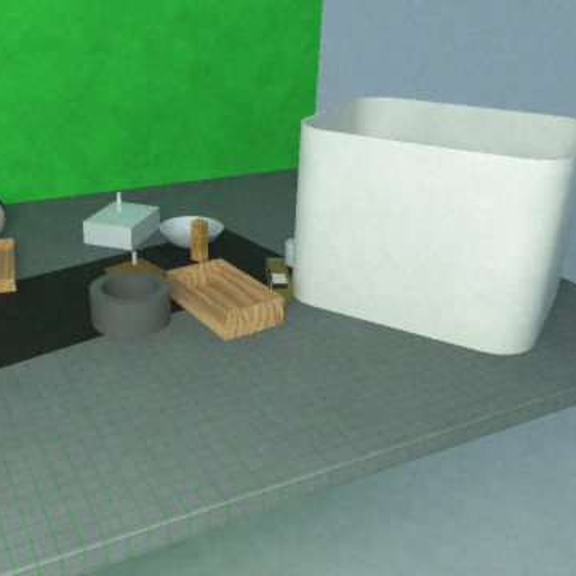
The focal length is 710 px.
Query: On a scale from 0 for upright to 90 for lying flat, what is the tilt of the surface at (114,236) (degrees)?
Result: 1
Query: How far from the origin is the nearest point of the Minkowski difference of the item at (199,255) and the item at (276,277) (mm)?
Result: 105
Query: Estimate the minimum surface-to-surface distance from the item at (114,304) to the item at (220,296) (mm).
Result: 23
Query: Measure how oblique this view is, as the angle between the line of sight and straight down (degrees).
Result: 65
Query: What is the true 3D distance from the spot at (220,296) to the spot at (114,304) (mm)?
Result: 181
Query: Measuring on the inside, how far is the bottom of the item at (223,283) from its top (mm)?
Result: 35
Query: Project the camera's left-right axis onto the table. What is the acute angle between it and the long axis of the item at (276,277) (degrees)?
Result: 82
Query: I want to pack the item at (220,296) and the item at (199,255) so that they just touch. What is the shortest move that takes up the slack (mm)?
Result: 78
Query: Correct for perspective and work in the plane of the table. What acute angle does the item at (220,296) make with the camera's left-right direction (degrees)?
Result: 53
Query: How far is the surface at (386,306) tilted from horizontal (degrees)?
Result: 90
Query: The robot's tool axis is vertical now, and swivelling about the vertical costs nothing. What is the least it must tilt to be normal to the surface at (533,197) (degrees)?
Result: 90
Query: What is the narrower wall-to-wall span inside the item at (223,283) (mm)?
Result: 83
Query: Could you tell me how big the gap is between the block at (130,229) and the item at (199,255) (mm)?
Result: 109
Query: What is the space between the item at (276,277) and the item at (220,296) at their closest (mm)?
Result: 27
